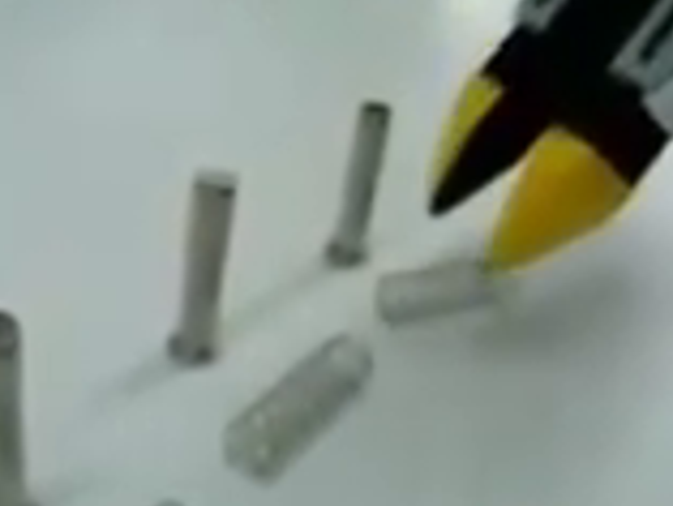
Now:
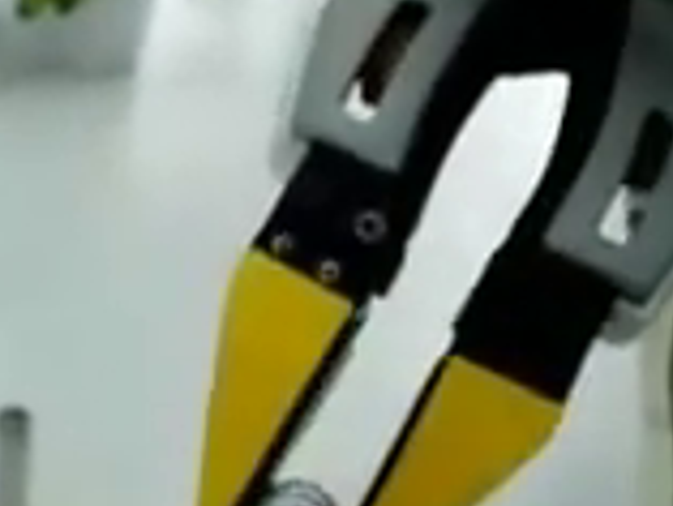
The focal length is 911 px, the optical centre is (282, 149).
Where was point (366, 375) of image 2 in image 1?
[667, 183]
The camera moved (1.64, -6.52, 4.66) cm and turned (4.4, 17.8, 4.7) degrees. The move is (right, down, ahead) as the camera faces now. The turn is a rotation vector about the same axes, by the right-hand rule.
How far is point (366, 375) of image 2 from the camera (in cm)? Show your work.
Same point in image 1: (667, 183)
Lens distortion: too large to triangulate
Estimated depth ~ 42.0 cm
